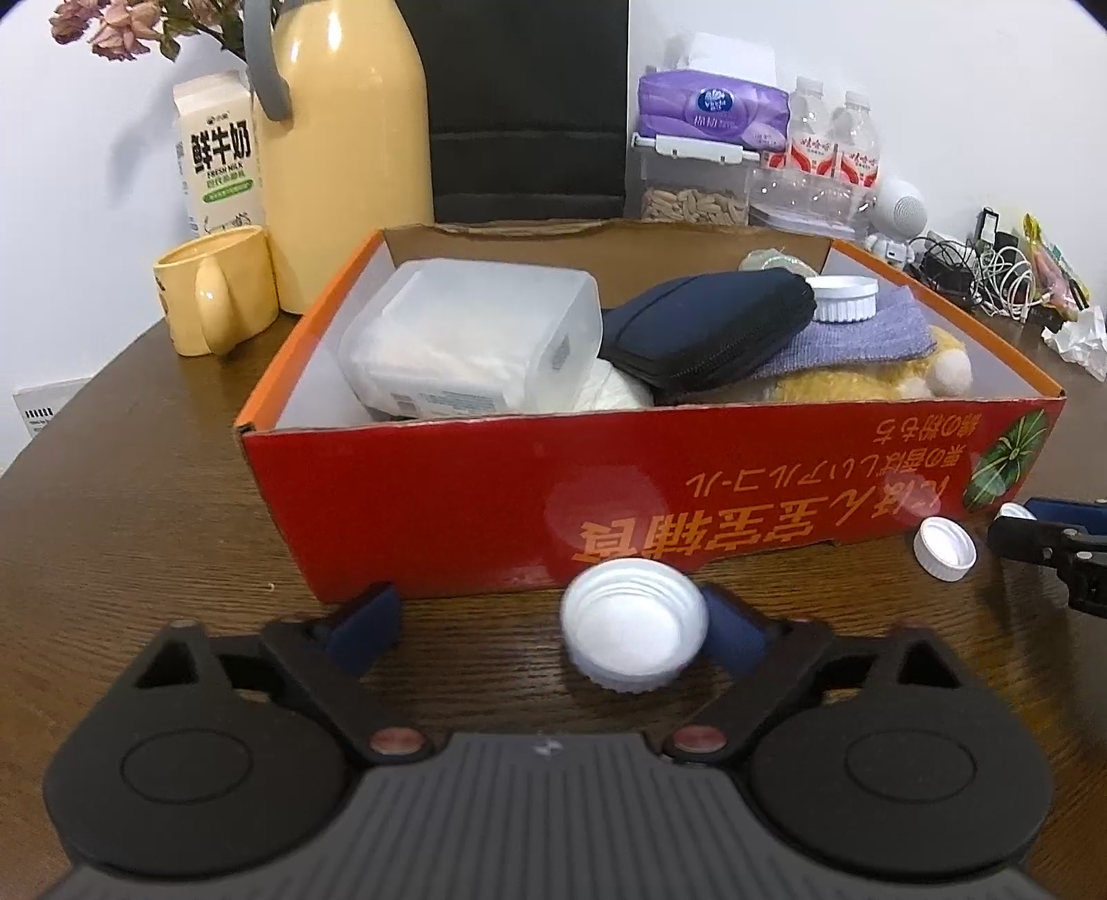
Q: Not the length, the width: how wide is the white cap (cm)? Format: JSON
A: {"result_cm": 4.1}
Q: Which one's further back, the dark wooden table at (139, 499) or the milk carton? Format: JSON
A: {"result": "milk carton"}
